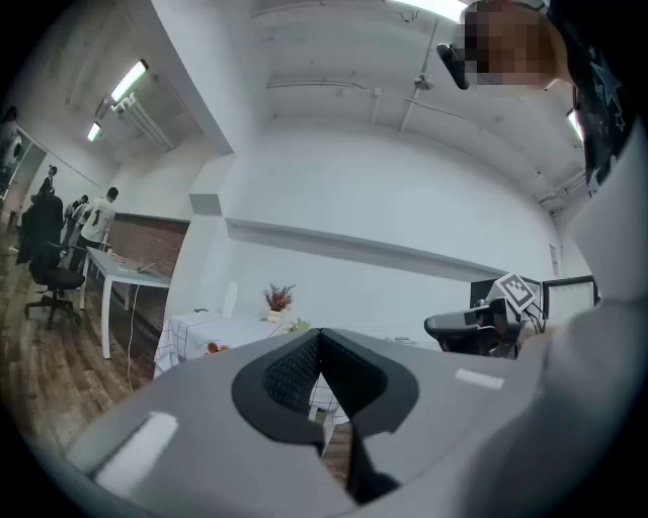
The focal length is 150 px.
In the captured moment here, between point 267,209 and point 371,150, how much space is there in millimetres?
1233

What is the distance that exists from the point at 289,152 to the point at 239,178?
582 millimetres

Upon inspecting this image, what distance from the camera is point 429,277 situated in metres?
1.215

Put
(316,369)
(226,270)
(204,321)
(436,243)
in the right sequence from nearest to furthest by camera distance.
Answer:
(316,369), (204,321), (436,243), (226,270)

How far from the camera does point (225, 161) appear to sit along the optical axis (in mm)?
1198

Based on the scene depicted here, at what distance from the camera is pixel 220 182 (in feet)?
3.709

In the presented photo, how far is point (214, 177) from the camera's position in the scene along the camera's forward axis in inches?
45.39

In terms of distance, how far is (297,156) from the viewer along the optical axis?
1.383 m

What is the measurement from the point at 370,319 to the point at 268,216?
1200mm

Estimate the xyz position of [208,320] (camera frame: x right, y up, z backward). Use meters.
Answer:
(-0.580, -0.319, -0.637)

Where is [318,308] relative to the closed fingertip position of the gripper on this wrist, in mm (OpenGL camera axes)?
(-41, -356, -1087)

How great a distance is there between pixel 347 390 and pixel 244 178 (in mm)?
1741

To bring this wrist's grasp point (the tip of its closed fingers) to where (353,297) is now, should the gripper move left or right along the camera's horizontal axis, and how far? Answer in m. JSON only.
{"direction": "right", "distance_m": 0.248}

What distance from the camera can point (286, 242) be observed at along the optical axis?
1335 millimetres

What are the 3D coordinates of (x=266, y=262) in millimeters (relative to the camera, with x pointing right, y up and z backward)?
(-490, -44, -1300)

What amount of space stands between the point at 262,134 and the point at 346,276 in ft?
6.426

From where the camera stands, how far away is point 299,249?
1315 millimetres

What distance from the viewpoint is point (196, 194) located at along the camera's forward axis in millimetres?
1116

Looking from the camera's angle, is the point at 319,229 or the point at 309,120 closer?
the point at 319,229

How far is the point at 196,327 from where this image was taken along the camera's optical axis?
0.512 m

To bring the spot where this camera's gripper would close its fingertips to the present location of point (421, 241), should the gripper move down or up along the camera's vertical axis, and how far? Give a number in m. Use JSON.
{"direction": "up", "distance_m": 0.189}

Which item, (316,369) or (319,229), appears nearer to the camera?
(316,369)

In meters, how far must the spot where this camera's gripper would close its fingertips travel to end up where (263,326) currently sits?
0.885

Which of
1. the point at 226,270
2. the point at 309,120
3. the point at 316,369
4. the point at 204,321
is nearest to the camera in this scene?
the point at 316,369

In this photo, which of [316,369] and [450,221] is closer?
[316,369]

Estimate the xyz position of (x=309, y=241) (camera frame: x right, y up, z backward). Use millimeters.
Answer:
(-115, 144, -1329)

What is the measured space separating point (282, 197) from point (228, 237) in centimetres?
66.6
